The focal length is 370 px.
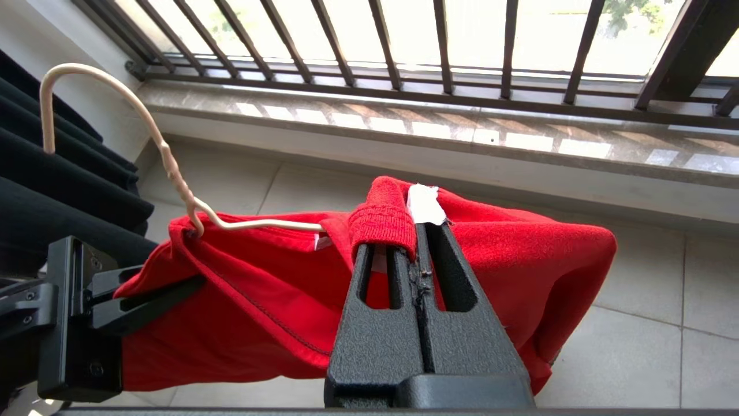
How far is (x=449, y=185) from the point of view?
112.9 cm

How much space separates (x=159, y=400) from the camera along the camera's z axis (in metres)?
1.144

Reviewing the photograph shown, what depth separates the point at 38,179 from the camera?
57.0 centimetres

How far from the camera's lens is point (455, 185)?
1.126 meters

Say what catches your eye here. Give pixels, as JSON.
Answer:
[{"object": "thin white hanger", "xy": [174, 168]}]

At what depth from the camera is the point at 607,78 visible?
0.778 metres

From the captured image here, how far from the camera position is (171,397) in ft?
3.756
